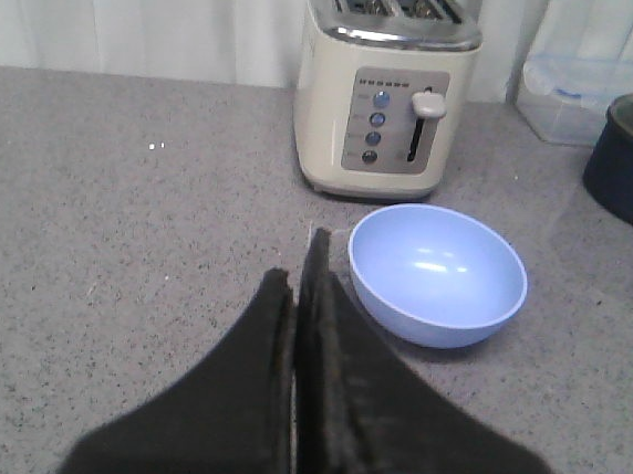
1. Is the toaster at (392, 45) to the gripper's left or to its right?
It's right for the toaster at (392, 45).
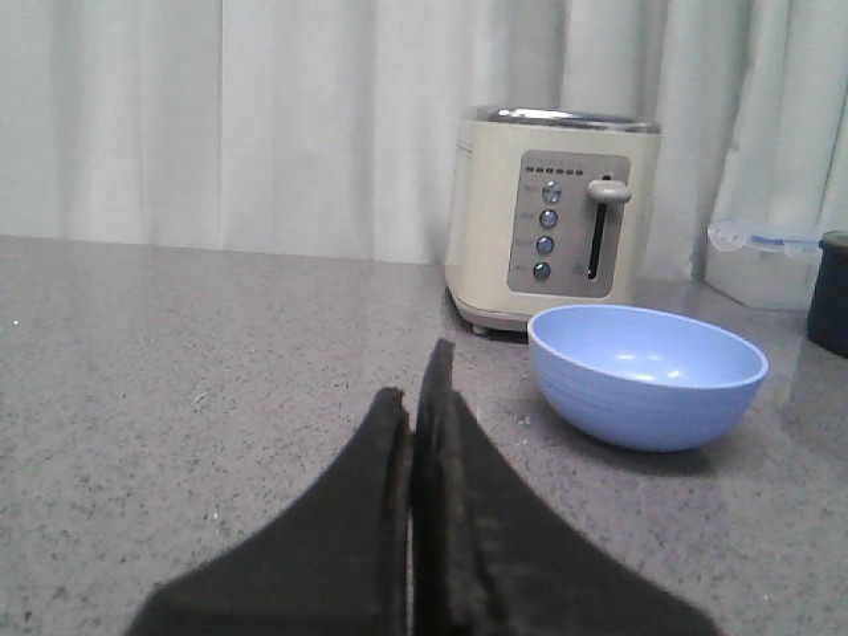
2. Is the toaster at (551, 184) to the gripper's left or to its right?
It's right for the toaster at (551, 184).
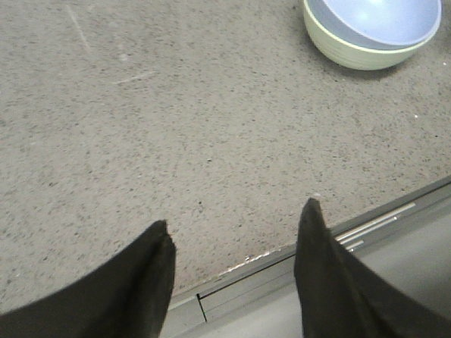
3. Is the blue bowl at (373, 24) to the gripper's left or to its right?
It's right for the blue bowl at (373, 24).
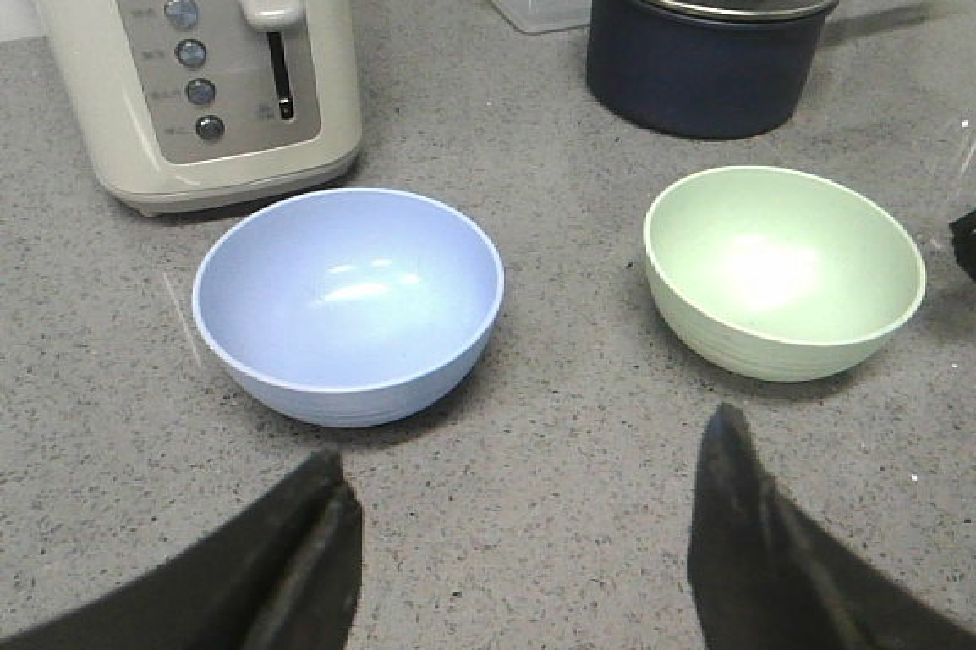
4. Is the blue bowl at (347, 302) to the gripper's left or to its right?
It's left for the blue bowl at (347, 302).
